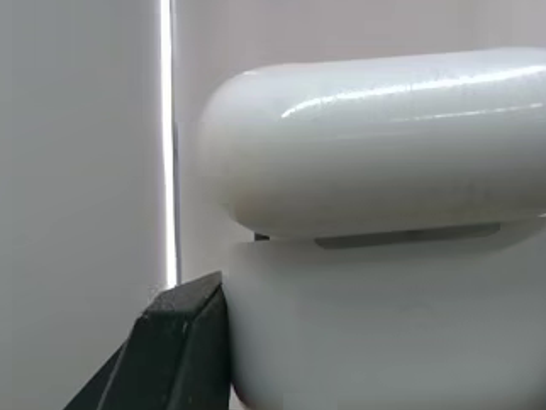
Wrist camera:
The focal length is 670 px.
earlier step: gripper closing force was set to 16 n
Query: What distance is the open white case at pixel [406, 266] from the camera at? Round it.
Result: Approx. 3 inches.
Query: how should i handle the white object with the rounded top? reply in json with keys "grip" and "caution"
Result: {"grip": "hold it gently but steadily by the sides of the lower part", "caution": "the surface looks smooth and could slip or scratch, so don't squeeze hard"}
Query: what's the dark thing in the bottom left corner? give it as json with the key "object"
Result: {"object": "gripper finger"}
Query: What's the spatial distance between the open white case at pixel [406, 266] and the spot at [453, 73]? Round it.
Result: Approx. 1 inch.
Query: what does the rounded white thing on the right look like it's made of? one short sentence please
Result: it looks like smooth, glossy plastic.
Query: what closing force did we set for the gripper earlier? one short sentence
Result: the gripper closing force was set to 16 n.
